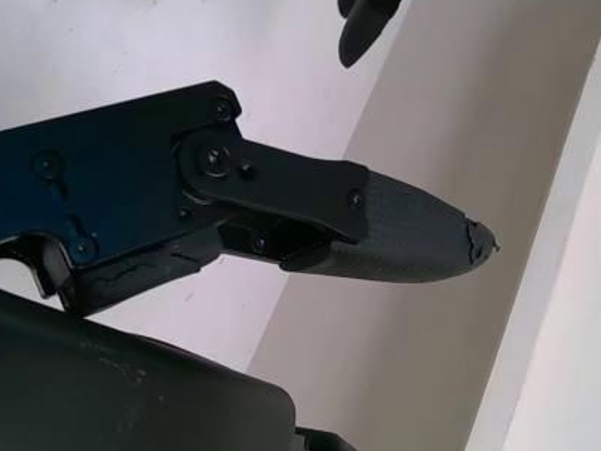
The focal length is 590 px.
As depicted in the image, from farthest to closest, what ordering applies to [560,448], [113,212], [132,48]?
[560,448]
[132,48]
[113,212]

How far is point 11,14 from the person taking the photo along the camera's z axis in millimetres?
274

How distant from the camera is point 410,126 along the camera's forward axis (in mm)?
794

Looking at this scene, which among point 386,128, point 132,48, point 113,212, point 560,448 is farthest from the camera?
point 386,128

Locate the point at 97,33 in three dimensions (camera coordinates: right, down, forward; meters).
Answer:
(-0.118, -0.111, 0.332)

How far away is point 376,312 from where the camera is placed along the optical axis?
665mm

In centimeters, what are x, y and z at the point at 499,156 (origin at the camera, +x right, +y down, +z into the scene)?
(24.0, -8.3, 73.3)

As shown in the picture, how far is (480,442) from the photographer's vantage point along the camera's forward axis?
57.2 centimetres

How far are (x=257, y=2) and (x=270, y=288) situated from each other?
0.363m

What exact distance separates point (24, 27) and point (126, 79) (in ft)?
0.297

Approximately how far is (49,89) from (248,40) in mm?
228

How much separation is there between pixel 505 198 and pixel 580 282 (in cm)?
14.1

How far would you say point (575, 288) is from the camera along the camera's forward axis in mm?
626

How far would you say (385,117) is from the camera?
32.15 inches

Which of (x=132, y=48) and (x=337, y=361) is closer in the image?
(x=132, y=48)

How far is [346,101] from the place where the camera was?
0.802 meters

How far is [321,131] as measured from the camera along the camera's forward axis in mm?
754

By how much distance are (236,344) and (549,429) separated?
0.347 m

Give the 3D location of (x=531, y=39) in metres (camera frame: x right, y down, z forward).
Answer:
(0.289, -0.233, 0.761)

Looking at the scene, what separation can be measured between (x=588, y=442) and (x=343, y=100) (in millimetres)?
485

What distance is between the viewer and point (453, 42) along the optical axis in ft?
2.647

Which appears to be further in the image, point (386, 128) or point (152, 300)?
point (386, 128)

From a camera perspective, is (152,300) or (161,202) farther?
(152,300)
